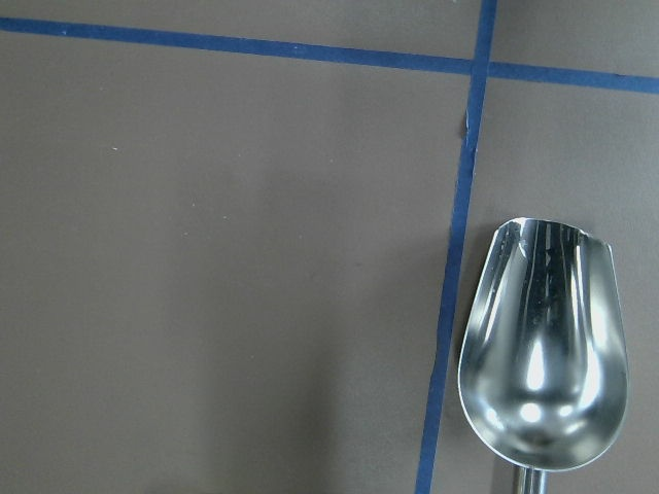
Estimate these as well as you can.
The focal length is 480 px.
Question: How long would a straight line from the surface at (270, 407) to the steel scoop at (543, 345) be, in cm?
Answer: 18.3 centimeters

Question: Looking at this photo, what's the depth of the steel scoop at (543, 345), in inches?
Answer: 11.6 inches

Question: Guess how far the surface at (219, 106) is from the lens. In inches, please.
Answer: 12.8 inches

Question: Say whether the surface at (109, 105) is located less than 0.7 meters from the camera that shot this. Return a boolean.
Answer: true

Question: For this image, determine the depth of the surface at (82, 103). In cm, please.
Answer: 33.2 centimeters

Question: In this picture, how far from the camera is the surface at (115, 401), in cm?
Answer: 33.7 centimeters

